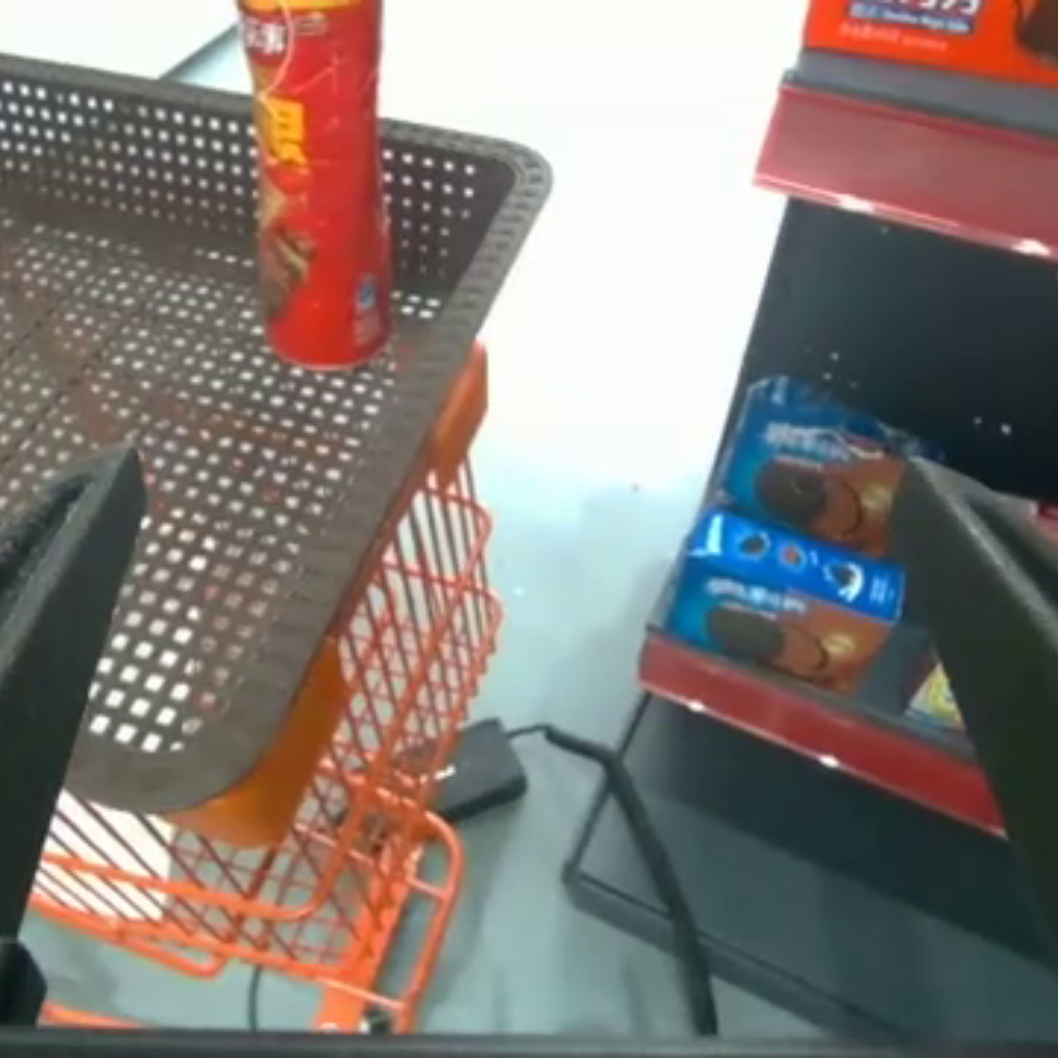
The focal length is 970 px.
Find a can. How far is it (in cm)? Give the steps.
Pixel: (318, 174)
Edges: (260, 186), (380, 181)
Span in pixels = √((380 - 260)² + (186 - 181)²) = 120 px
True span ≈ 4.9 cm
Distance = focal length · true span / span in pixels = 970 · 4.9 / 120 = 39.6 cm
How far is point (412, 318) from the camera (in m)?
0.490
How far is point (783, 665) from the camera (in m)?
0.678
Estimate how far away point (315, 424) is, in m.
0.442
